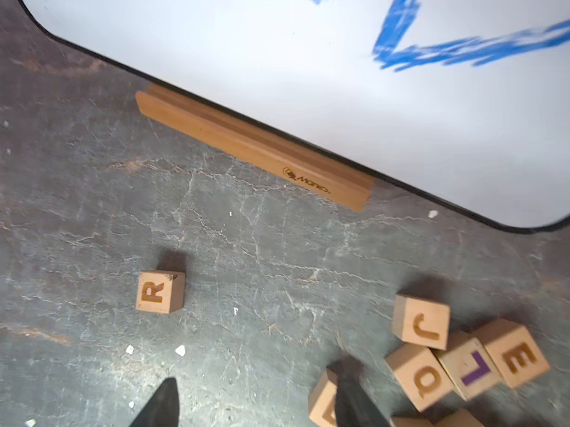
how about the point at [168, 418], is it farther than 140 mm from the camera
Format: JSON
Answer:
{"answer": false}
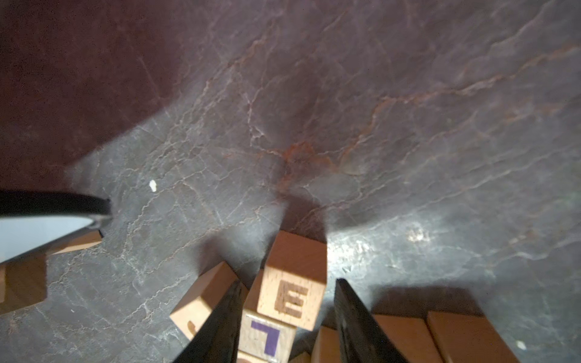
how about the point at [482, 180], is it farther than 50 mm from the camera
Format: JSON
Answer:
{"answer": true}
